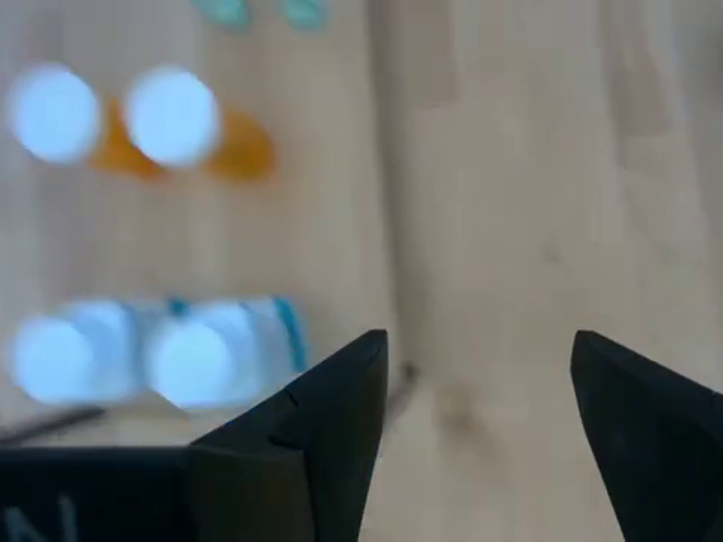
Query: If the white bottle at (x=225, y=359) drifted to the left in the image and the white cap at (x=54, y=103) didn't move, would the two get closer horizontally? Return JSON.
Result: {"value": "yes"}
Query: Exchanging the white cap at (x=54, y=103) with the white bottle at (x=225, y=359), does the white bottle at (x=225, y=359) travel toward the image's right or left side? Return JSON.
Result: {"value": "left"}
